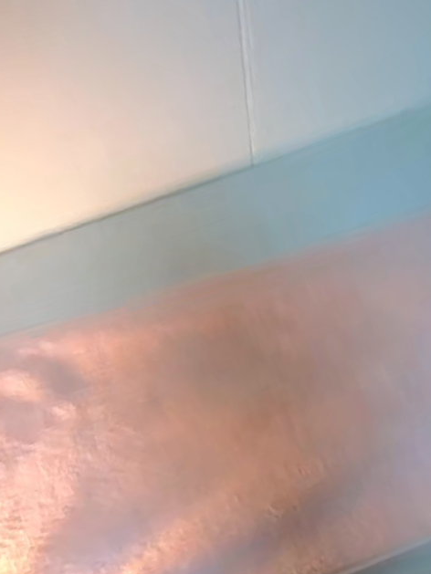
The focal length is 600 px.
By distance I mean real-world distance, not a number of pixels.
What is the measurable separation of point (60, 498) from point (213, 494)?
0.421ft

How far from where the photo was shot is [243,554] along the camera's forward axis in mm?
452

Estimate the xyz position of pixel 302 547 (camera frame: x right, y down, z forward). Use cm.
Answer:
(6.9, 20.9, 45.5)

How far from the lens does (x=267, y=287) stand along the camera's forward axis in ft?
1.992

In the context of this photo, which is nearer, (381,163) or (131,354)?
(131,354)

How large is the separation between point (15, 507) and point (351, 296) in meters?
0.365

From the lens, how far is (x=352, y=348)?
558 mm

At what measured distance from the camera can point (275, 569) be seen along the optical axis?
446mm

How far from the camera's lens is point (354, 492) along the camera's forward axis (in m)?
0.482

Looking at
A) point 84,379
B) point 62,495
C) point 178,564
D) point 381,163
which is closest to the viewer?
point 178,564

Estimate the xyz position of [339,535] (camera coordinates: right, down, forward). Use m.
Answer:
(0.101, 0.203, 0.461)

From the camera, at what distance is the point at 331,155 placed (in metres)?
0.898

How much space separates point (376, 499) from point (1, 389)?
35.1 cm

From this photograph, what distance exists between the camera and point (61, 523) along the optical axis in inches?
19.06

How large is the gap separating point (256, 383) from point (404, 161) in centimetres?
44.1

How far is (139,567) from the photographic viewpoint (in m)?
0.450

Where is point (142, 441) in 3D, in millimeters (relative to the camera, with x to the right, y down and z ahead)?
(-64, 136, 524)

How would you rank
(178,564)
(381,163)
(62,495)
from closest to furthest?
1. (178,564)
2. (62,495)
3. (381,163)

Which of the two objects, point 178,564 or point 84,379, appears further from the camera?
point 84,379

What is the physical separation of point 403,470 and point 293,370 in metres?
0.133

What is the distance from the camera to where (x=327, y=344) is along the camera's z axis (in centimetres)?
56.1

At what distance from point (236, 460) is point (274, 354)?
108 mm

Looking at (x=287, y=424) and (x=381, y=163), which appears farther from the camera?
(x=381, y=163)
